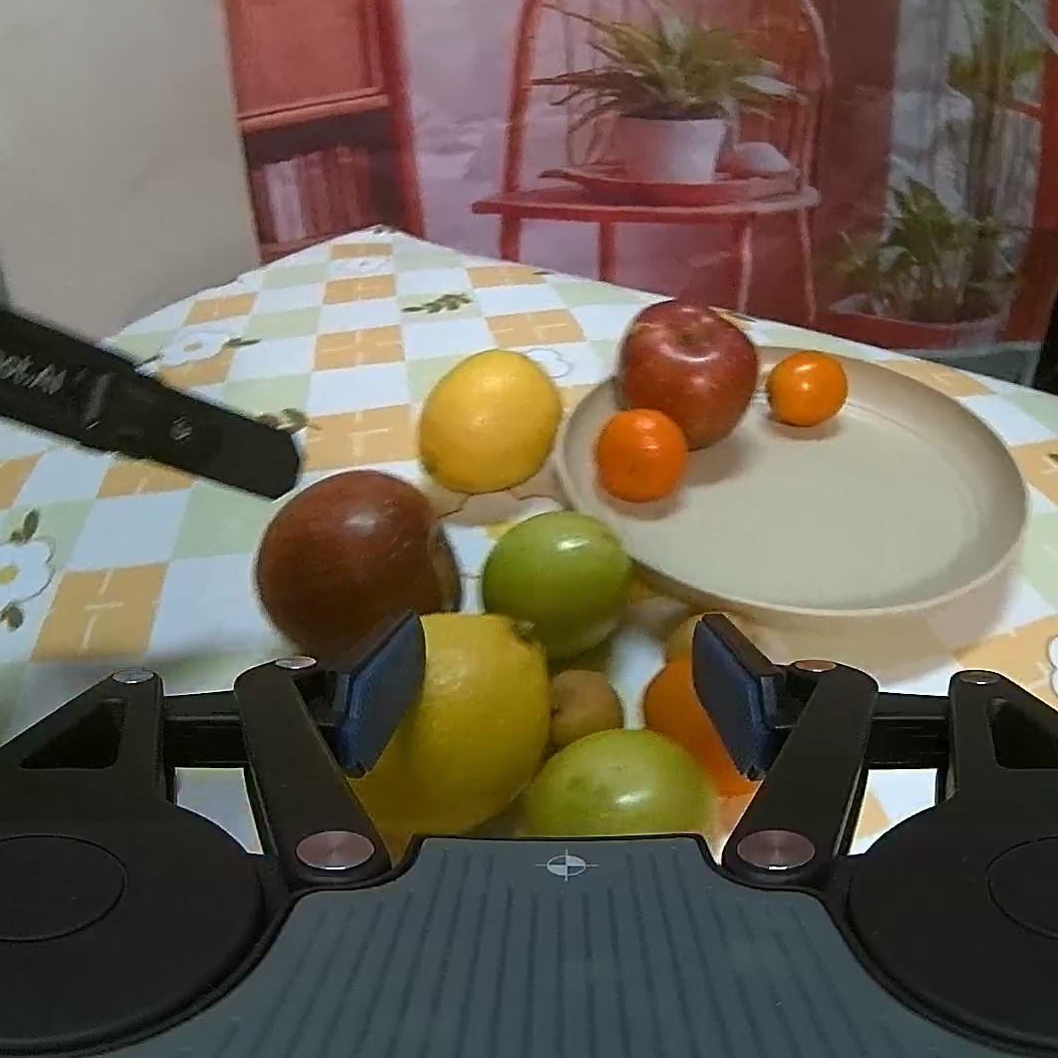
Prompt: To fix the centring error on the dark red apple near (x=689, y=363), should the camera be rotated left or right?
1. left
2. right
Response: 2

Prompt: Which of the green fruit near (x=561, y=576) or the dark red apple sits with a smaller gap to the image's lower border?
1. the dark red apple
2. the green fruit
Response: 2

